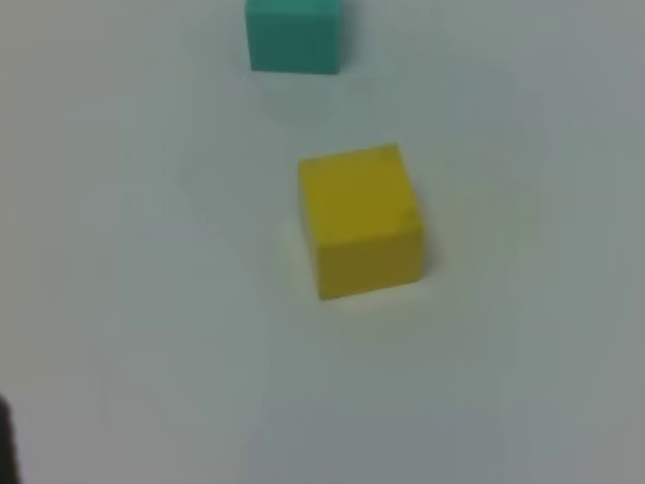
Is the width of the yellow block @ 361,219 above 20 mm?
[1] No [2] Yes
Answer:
2
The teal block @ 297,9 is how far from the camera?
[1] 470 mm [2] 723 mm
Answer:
1
